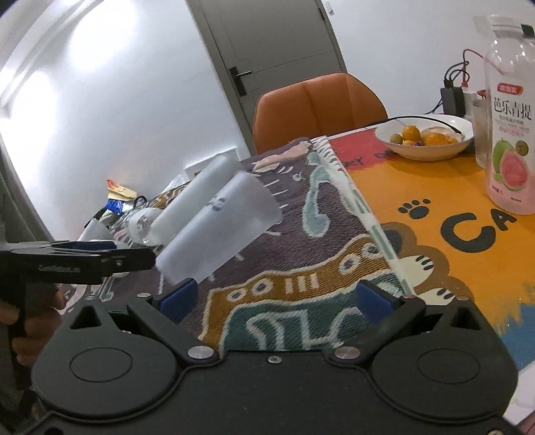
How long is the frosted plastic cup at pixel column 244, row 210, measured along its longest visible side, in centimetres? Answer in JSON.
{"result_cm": 15.1}

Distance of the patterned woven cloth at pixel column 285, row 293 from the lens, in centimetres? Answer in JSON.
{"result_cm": 22.0}

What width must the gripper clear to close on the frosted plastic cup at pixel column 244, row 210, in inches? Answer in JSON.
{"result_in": 2.5}

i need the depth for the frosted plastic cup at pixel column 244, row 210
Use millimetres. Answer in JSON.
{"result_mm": 271}

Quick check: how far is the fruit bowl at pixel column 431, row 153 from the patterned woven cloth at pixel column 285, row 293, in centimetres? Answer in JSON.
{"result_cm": 30.1}

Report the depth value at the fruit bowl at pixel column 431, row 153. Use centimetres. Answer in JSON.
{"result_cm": 31.6}

